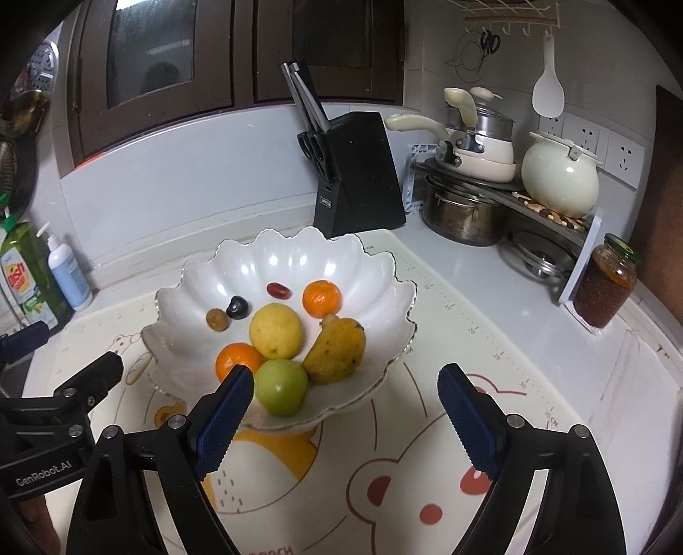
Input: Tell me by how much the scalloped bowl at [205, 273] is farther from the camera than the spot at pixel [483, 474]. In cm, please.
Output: 14.3 cm
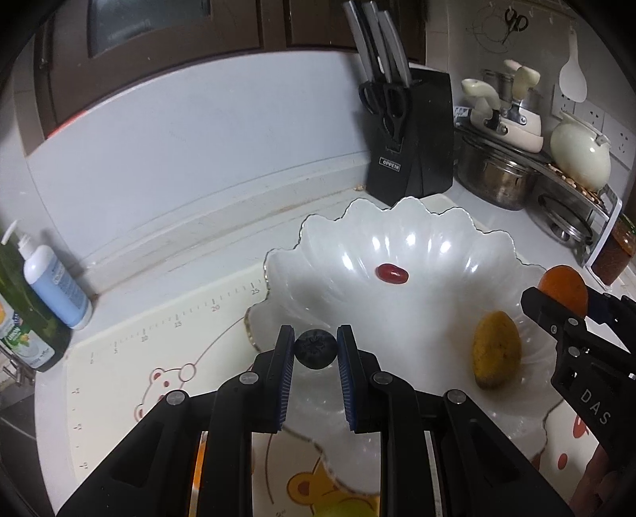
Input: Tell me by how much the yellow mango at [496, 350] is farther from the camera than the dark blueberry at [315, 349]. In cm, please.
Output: 4.1 cm
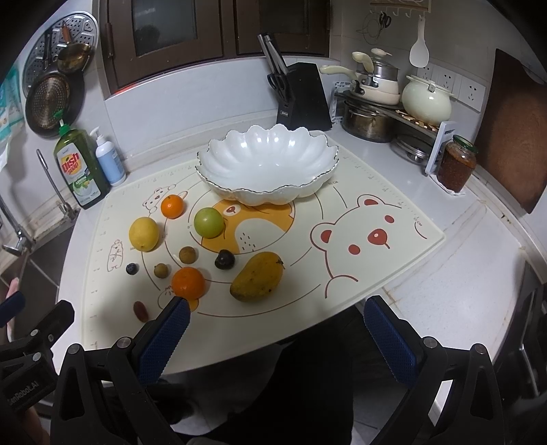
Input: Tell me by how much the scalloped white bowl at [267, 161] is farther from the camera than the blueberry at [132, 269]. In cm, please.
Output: 19.3 cm
